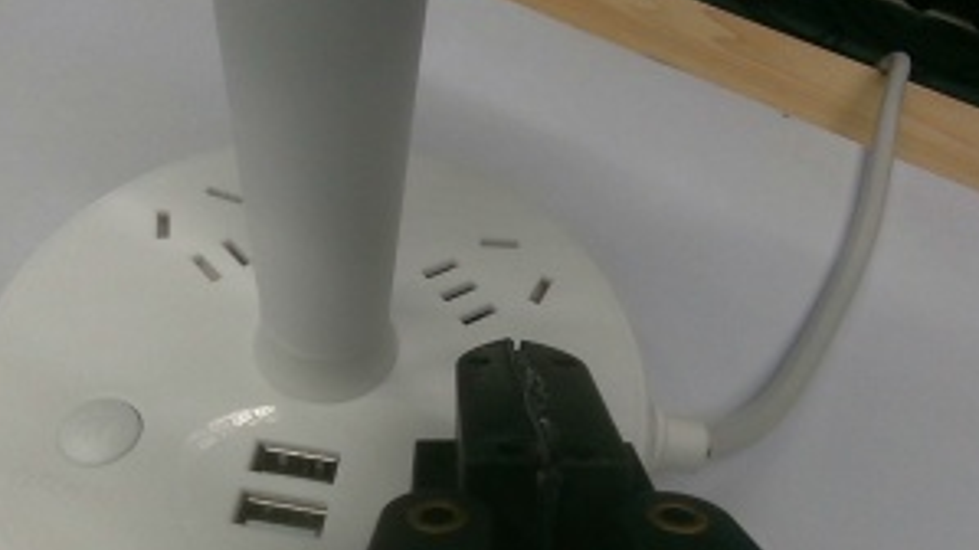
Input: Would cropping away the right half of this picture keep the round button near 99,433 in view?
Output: yes
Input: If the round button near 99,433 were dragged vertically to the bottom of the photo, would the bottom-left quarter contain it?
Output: yes
